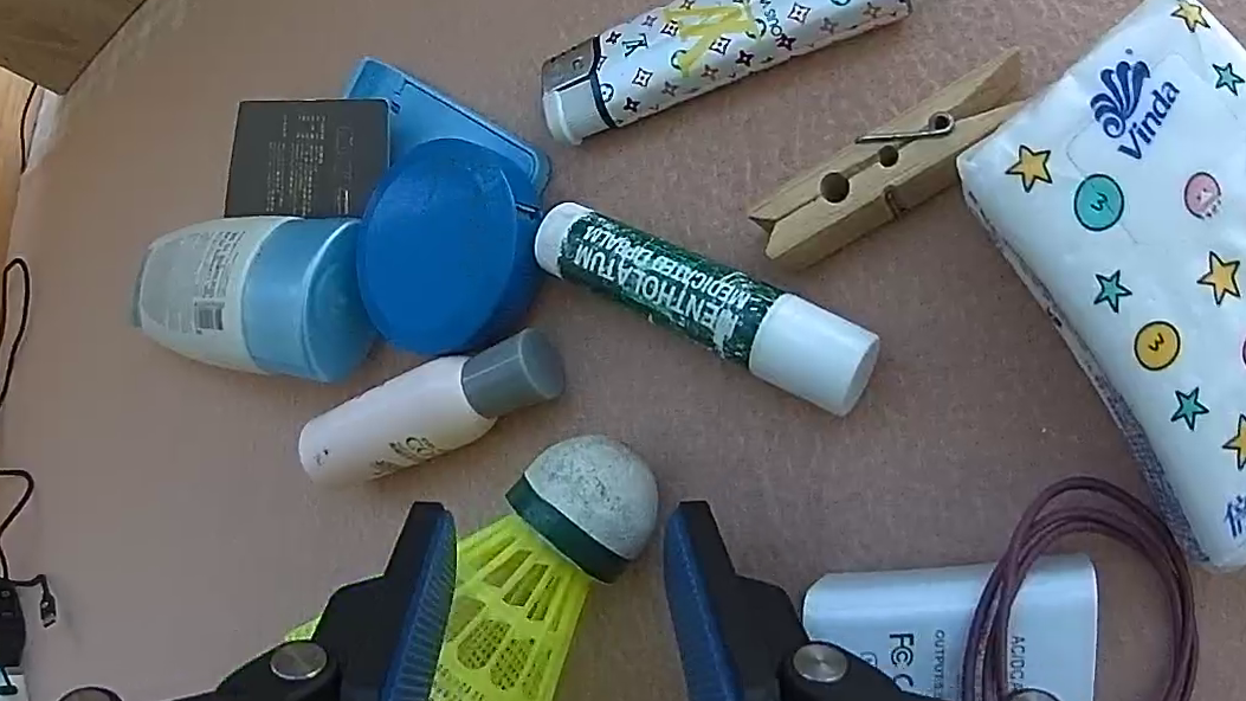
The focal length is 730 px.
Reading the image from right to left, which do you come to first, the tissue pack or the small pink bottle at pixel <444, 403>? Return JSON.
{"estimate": "the tissue pack"}
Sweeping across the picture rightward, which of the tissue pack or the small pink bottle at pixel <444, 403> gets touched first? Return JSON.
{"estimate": "the small pink bottle"}
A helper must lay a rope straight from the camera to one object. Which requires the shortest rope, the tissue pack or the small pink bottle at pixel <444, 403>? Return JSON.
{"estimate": "the tissue pack"}
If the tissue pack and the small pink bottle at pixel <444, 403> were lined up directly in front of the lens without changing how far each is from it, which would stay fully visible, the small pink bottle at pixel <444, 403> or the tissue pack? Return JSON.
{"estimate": "the tissue pack"}
